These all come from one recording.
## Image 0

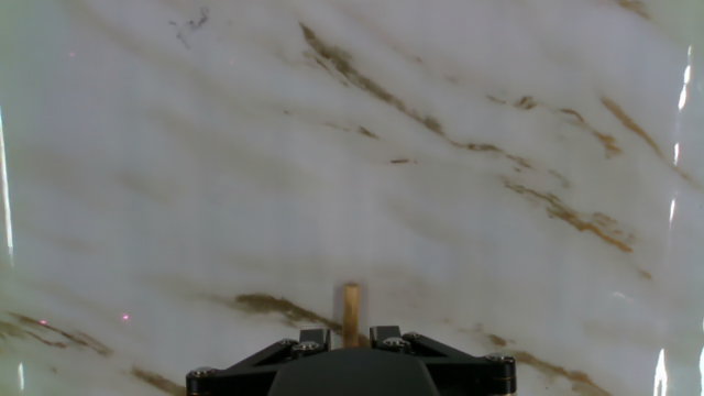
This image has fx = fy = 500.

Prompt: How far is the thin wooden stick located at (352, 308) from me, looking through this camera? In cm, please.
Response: Around 29.0 cm

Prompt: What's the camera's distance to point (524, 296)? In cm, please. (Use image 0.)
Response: Around 29.6 cm

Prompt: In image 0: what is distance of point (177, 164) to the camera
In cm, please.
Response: Around 27.3 cm

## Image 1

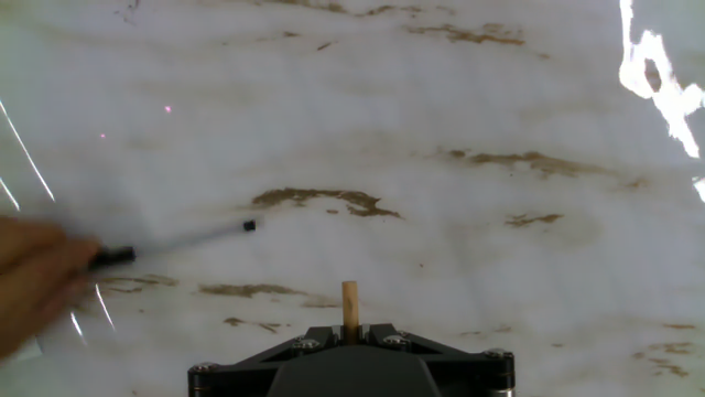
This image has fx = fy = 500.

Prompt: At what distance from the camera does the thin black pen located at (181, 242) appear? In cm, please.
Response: Around 35.9 cm

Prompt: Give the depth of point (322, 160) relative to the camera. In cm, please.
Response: Around 36.4 cm

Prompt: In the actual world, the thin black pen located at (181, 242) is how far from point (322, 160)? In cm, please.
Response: Around 11.7 cm

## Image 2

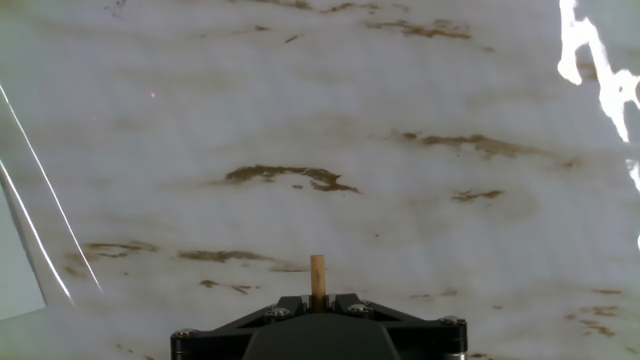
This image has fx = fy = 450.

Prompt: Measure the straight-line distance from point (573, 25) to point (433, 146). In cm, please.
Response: Around 15.7 cm

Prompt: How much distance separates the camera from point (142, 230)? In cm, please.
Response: Around 36.5 cm

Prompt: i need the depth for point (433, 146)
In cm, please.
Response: Around 38.3 cm

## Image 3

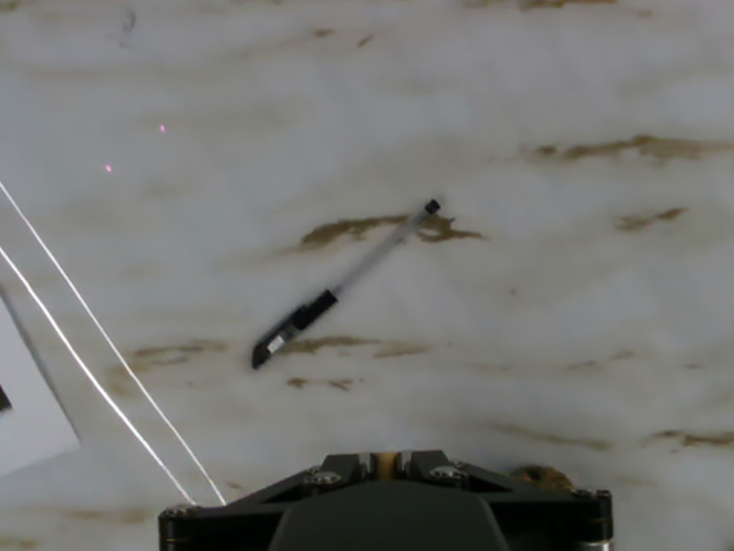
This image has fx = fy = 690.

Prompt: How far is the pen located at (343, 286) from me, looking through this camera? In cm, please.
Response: Around 42.2 cm

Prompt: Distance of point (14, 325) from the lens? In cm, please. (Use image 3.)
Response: Around 41.6 cm

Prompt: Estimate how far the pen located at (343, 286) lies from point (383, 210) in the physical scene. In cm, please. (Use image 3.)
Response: Around 5.2 cm

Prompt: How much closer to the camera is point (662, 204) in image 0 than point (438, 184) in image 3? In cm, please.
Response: 12.3 cm

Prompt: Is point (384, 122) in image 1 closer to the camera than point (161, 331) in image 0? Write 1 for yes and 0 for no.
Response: 0

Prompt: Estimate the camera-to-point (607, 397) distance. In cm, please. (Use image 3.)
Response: Around 44.2 cm

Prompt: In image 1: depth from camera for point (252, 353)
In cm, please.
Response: Around 37.1 cm

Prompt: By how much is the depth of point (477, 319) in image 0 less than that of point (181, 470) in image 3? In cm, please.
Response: 14.0 cm

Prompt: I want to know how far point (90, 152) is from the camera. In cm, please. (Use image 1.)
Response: Around 34.7 cm

